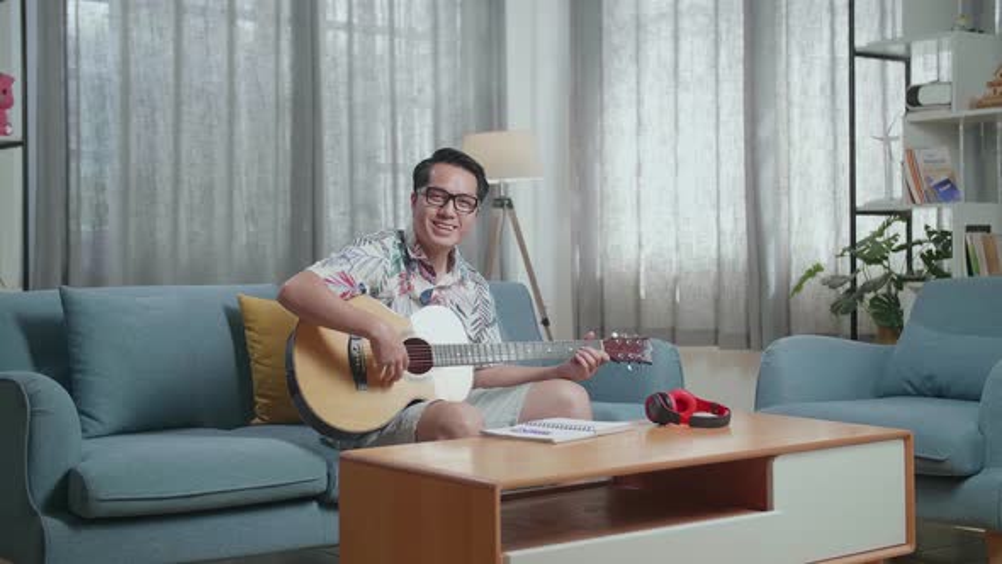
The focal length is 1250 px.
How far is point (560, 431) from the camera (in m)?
2.430
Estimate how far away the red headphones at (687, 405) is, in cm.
258.8
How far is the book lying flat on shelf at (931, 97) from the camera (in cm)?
434.4
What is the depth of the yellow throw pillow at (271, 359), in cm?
322.9
